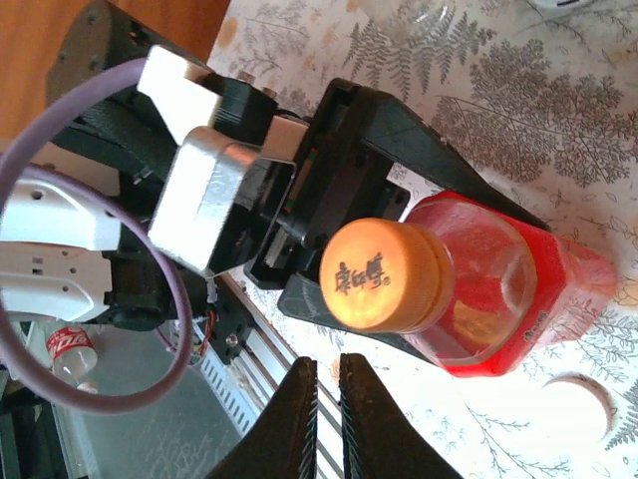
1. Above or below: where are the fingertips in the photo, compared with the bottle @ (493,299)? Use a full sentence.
The fingertips appear below the bottle @ (493,299) in the photo.
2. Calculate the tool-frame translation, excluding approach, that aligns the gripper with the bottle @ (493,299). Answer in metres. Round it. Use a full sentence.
In the plane at right angles to the fingers, the tool must move to align with the bottle @ (493,299) by 0.05 m right and 0.00 m up.
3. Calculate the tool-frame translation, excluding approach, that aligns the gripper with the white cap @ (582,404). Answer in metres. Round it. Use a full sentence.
In the plane at right angles to the fingers, the tool must move to align with the white cap @ (582,404) by 0.16 m right and 0.13 m down.
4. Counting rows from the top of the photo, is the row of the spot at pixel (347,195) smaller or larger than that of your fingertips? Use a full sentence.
The row number is smaller for the spot at pixel (347,195).
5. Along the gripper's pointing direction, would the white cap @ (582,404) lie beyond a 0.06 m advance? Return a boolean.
True
